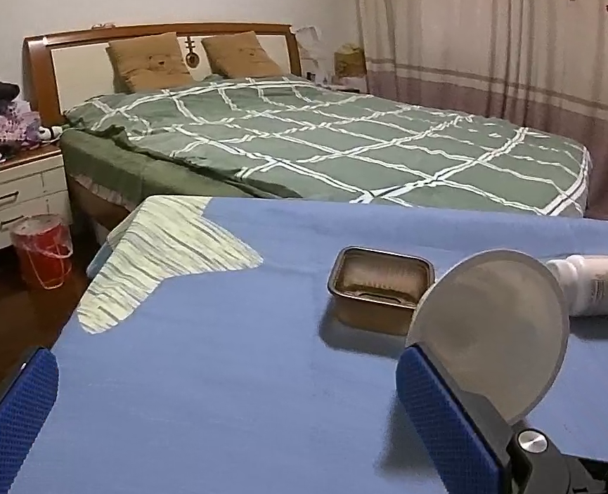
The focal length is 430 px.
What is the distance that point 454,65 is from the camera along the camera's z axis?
9.374 ft

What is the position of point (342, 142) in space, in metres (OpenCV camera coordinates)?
(0.146, -0.374, 1.532)

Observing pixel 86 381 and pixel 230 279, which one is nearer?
pixel 86 381

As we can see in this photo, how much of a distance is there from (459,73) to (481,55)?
0.23 metres

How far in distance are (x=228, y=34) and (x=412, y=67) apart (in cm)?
144.4

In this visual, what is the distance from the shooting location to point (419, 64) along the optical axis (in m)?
3.03

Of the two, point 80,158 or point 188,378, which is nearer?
point 188,378

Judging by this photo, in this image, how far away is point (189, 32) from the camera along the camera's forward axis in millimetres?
2295

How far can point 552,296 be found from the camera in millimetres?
184

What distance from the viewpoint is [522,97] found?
2607mm

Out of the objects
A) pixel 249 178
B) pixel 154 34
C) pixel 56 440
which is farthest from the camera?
pixel 154 34

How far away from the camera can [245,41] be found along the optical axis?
2516 millimetres

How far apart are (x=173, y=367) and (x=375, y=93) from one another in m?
3.31

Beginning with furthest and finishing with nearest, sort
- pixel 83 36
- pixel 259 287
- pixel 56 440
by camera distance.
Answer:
pixel 83 36 → pixel 259 287 → pixel 56 440

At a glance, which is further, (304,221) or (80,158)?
(80,158)

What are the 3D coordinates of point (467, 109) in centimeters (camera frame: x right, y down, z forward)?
(122.9, -97.8, 290.7)

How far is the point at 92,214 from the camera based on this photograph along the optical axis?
1656 mm

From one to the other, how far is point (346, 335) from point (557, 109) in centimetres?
295.0

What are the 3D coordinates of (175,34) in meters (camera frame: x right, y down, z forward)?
(-0.692, -1.219, 2.171)

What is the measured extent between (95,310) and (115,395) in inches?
3.43

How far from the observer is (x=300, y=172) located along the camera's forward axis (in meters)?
1.13

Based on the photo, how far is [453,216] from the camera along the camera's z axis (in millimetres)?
397

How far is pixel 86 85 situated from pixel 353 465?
225.6cm
